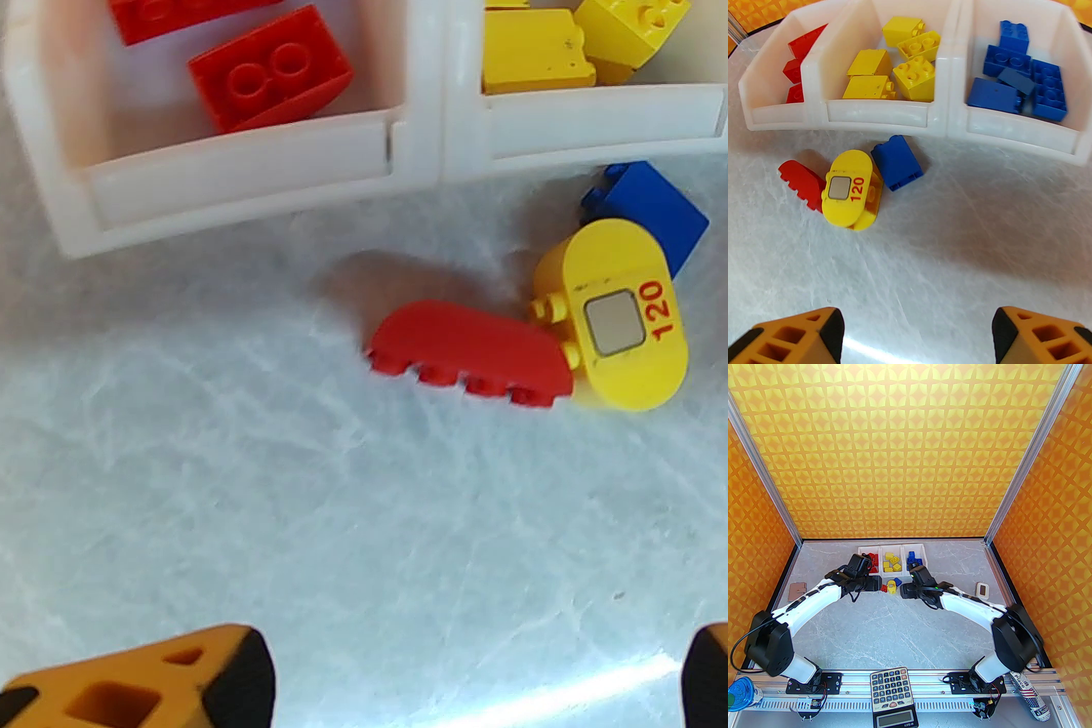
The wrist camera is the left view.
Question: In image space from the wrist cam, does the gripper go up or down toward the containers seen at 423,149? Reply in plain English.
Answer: Move the hand up.

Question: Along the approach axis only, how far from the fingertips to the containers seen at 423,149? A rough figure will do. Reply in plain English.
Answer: 140 millimetres more.

